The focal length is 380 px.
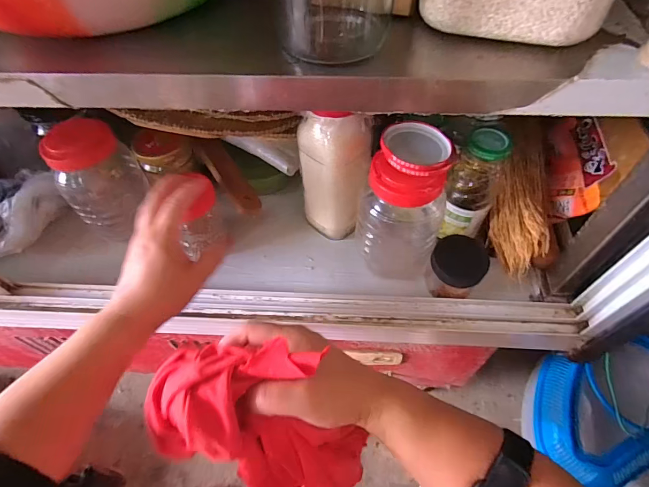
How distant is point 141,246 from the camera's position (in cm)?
33.6

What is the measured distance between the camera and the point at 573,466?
0.61 meters

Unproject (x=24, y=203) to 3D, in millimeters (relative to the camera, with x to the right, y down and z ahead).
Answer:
(-395, -53, 496)

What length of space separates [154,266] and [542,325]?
0.43 m

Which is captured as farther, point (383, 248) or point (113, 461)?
point (113, 461)

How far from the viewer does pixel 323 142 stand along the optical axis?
1.370ft

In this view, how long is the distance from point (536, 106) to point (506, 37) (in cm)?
6.0

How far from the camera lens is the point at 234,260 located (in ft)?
1.64

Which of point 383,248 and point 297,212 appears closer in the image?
point 383,248

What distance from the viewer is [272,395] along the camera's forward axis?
0.26 metres

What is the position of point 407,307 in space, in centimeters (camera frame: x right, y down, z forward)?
(10.1, 7.9, 46.4)

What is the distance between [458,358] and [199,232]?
17.69 inches

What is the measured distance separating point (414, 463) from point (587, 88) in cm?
31.2

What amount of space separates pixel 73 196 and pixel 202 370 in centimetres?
32.5

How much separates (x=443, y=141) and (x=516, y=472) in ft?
0.97

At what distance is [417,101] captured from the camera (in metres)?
0.54

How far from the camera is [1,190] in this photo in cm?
50.3

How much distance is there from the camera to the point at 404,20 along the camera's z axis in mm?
341

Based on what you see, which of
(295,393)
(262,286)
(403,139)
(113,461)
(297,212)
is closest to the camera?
(295,393)

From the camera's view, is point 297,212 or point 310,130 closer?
point 310,130

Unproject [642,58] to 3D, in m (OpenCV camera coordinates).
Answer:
(0.246, -0.143, 0.296)

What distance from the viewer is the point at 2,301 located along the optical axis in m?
0.47

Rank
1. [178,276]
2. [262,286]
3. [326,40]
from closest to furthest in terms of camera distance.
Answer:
[326,40] → [178,276] → [262,286]
